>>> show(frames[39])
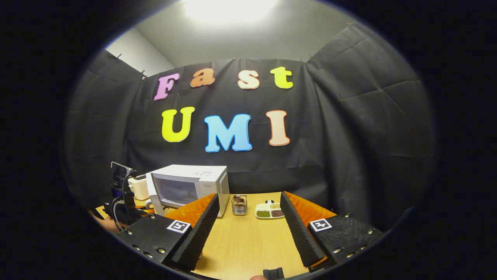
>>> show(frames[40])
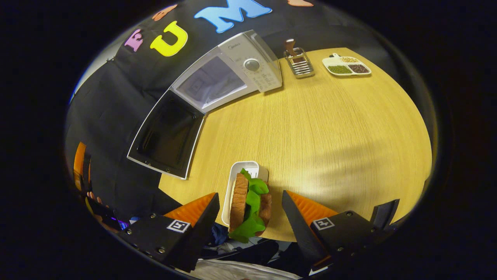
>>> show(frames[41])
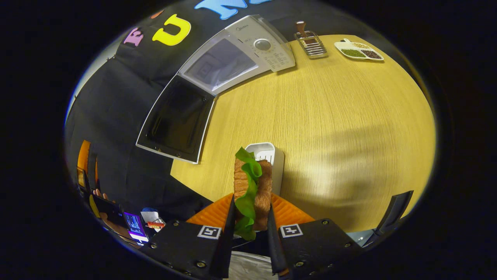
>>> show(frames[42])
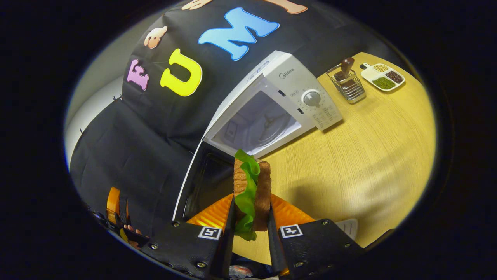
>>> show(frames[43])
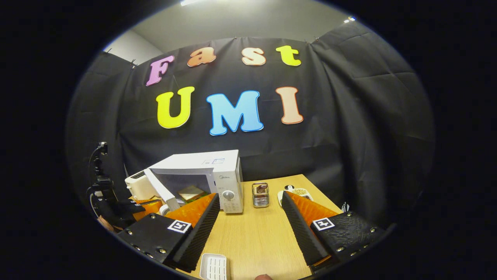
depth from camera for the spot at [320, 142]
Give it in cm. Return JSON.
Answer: {"answer_cm": 76.4}
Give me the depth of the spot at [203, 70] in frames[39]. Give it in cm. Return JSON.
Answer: {"answer_cm": 92.0}
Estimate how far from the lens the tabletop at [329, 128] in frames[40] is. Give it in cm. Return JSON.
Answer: {"answer_cm": 22.3}
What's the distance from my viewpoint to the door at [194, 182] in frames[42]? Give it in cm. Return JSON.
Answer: {"answer_cm": 29.8}
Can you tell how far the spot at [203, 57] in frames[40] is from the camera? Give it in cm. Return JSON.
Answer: {"answer_cm": 27.7}
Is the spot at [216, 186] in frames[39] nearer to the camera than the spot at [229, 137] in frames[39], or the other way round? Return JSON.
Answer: {"answer": "spot at [216, 186] in frames[39]"}
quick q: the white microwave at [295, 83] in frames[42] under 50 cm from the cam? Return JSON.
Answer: {"answer": true}
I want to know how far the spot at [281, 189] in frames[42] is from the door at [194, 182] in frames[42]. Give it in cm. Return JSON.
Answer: {"answer_cm": 24.6}
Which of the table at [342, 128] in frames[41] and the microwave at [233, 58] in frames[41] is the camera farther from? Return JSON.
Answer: {"answer": "microwave"}
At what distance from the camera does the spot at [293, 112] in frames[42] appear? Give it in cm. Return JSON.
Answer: {"answer_cm": 31.1}
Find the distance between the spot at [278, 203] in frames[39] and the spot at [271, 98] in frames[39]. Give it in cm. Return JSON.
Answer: {"answer_cm": 84.4}
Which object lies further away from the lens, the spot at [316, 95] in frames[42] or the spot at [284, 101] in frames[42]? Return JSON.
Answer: {"answer": "spot at [284, 101] in frames[42]"}
